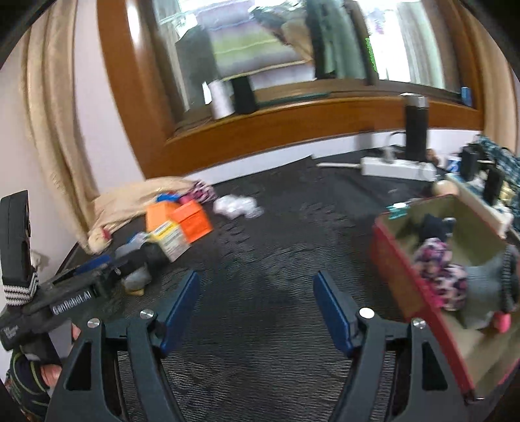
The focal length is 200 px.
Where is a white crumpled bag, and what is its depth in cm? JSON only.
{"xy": [236, 206], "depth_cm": 36.7}
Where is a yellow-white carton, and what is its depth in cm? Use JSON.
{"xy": [171, 240], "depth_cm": 31.1}
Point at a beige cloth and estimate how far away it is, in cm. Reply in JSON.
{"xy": [136, 198], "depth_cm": 49.6}
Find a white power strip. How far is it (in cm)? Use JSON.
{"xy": [396, 167], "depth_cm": 35.3}
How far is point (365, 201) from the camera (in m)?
0.326
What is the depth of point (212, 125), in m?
0.470
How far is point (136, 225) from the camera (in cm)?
47.4
